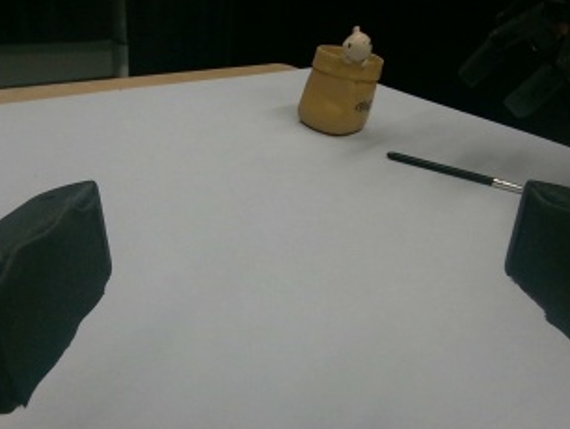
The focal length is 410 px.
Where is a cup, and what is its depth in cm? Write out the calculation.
Position in the image: (339, 101)
Opposite edges: (326, 132), (359, 31)
Size in pixels = √((359 - 326)² + (132 - 31)²) = 106 px
Real size ≈ 10.2 cm
Depth = focal length × real size / size in pixels = 410 × 10.2 / 106 = 39.5 cm
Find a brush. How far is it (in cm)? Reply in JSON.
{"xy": [453, 170], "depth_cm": 39.6}
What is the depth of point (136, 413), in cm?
15.0
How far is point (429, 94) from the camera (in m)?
0.857
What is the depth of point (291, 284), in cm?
22.6
